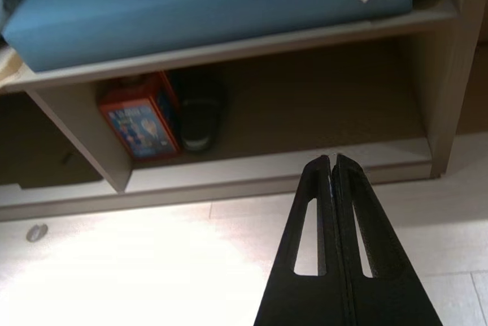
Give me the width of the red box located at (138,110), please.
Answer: approximately 16.0 cm
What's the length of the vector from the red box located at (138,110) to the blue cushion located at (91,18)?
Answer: approximately 28.6 cm
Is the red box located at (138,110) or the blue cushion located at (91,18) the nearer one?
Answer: the blue cushion
